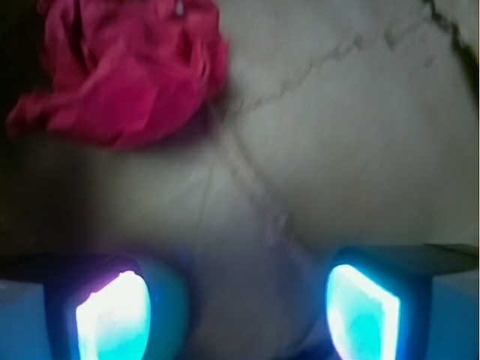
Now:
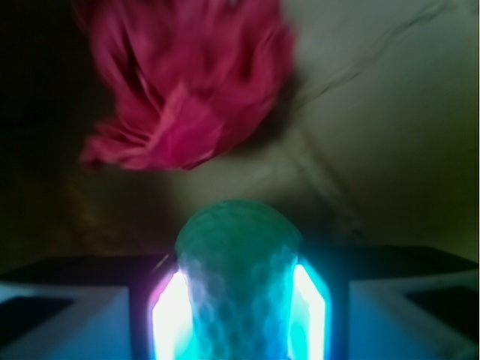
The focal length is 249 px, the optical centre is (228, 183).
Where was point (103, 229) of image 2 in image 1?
[17, 236]
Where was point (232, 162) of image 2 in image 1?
[169, 165]
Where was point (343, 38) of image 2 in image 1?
[272, 63]
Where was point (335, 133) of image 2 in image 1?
[264, 143]
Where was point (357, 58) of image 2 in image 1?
[282, 80]
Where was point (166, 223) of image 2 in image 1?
[90, 231]
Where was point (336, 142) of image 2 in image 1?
[265, 151]
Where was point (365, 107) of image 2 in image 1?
[289, 122]
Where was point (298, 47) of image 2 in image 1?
[234, 67]
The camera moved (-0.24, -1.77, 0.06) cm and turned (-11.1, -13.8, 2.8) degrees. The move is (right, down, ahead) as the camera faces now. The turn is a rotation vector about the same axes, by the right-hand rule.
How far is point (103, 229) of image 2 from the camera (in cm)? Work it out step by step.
Same point in image 1: (17, 236)
Lens distortion: too large to triangulate
Estimated depth ≈ 12.3 cm
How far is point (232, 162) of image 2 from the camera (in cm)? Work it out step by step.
Same point in image 1: (169, 165)
Lens distortion: small
Without the rotation = (169, 165) rotated by (11.1, 13.8, -2.8) degrees = (227, 118)
Disparity in y = 118 − 162 = -44 px
Pixels from centre = 118 − 183 = -65 px
Depth = (focal length × move down − pixels from centre × move ahead) / disparity = (249 × (-1.77) − (-65) × 0.06) / (-44) = (-440.73 − (-3.9)) / (-44) = -436.83 / (-44) = 9.9 cm
